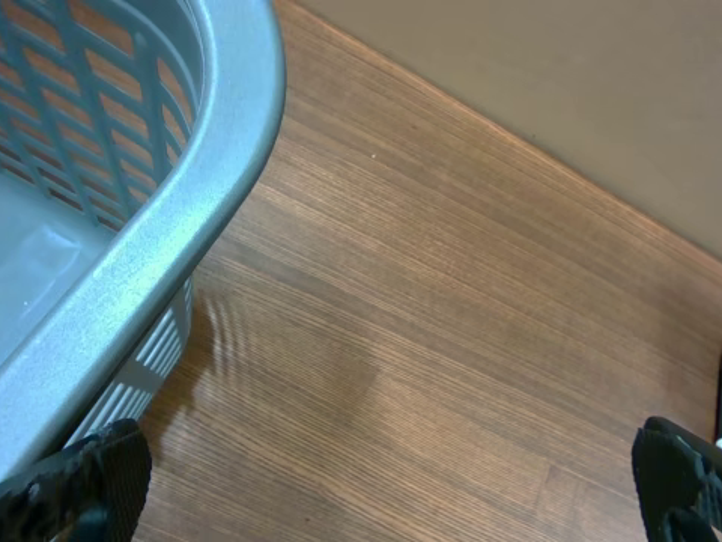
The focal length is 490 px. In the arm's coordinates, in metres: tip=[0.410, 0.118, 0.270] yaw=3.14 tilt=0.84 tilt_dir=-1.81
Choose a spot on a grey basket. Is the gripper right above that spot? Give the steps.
Grey basket: pixel (97, 104)
Where the gripper would land: (292, 450)
Gap right in the picture ≈ -0.107 m
Gap up in the picture ≈ 0.139 m
Picture right, in the arm's axes = (cos(yaw), sin(yaw)) = (cos(3.14), sin(3.14)) = (-1.000, 0.002)
Picture up, in the arm's axes = (-sin(yaw), cos(yaw)) = (-0.002, -1.000)
Move = gap right × picture right + gap up × picture up = -0.107 × (-1.000, 0.002) + 0.139 × (-0.002, -1.000) = (0.107, -0.139) m
Target = tip + move = (0.410, 0.118) + (0.107, -0.139) = (0.517, -0.021) m
Distance to move = √(0.107² + (-0.139)²) = 0.175 m
Lined up (within 0.02 m)? 0.175 ≥ 0.02, so no
